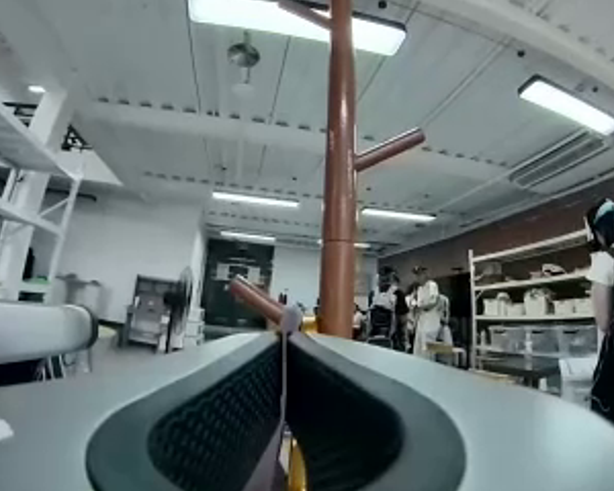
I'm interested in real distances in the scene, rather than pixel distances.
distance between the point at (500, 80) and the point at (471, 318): 12.4 ft
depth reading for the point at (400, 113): 8.9 ft
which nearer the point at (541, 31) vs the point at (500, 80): the point at (541, 31)
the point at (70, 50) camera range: 6.2 ft
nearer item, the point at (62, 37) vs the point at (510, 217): the point at (62, 37)
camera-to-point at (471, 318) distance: 15.6 ft
